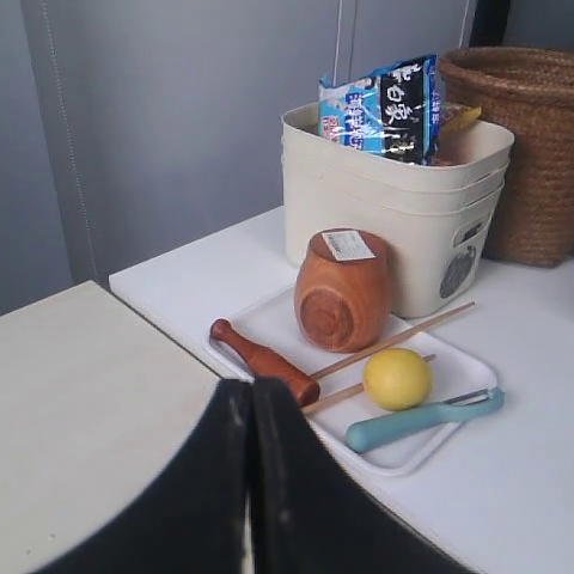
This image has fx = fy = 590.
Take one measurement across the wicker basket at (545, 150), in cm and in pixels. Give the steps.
Actual span ≈ 29.5 cm
Edge pixels: (539, 49), (539, 267)
Span in pixels = 267 − 49 = 218 px
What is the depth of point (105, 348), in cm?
65.1
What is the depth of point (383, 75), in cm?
62.1
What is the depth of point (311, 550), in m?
0.063
